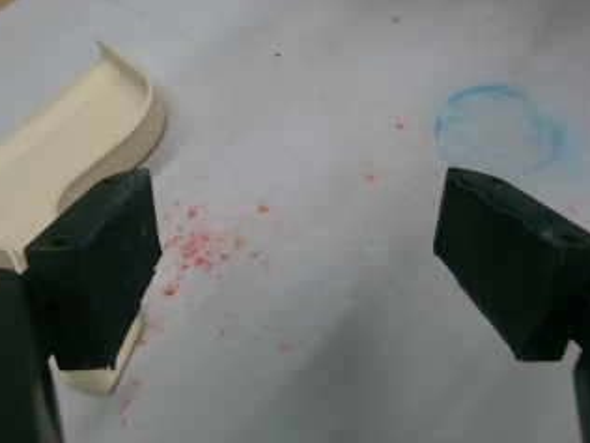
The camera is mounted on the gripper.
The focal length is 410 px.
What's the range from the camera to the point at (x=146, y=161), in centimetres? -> 20.0 cm
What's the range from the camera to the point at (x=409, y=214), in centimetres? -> 15.5 cm
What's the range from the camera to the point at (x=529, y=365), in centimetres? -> 12.3 cm
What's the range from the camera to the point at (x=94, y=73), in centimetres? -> 24.4 cm
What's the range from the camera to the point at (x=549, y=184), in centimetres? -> 14.9 cm
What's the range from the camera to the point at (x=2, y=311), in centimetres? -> 6.2 cm
